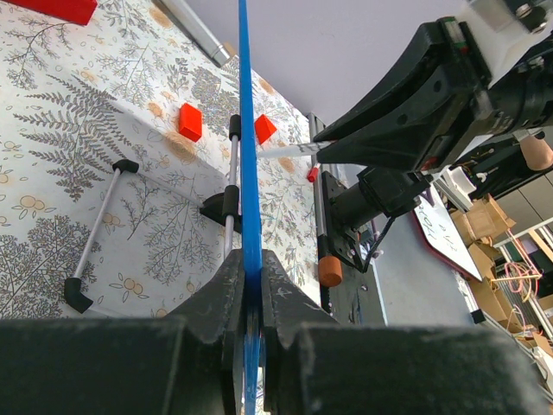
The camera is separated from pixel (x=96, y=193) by 12 in.
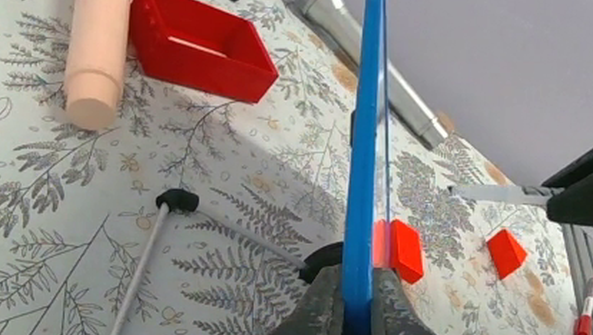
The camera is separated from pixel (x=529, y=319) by 21 in.
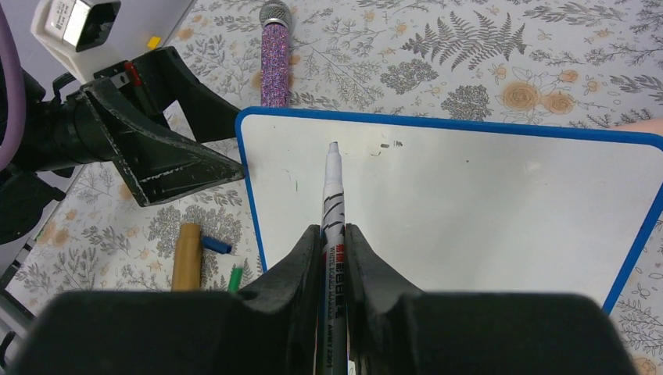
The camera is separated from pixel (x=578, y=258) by 9 in.
